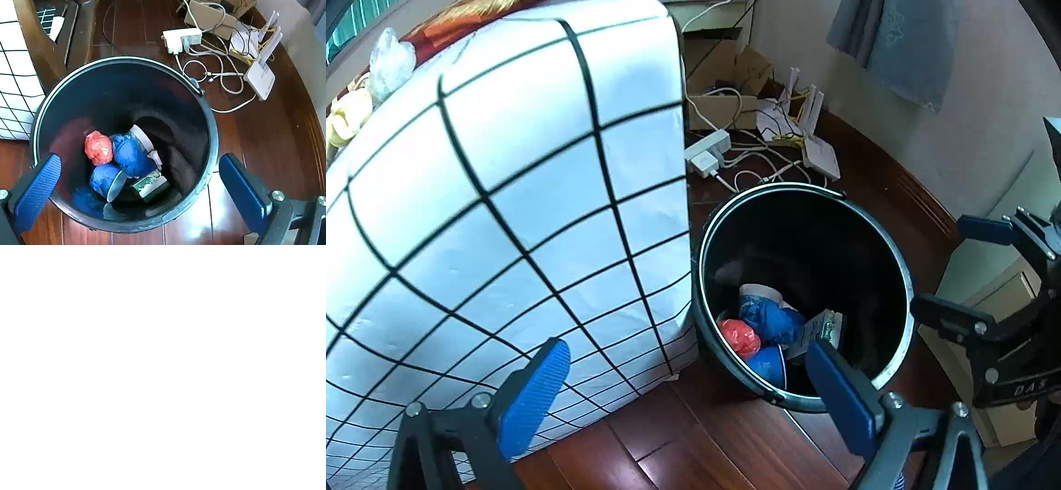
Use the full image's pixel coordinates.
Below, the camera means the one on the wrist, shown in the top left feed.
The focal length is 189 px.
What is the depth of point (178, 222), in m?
0.373
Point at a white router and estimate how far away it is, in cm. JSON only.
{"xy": [262, 74], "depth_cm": 55.2}
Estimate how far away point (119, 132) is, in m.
0.452
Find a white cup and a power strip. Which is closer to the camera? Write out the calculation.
White cup: pixel (142, 135), depth ≈ 40.9 cm
Power strip: pixel (182, 38), depth ≈ 59.6 cm
Comparison: 40.9 < 59.6
Answer: white cup
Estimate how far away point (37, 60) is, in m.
0.206
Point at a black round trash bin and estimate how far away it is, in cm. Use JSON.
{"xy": [210, 133], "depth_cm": 23.0}
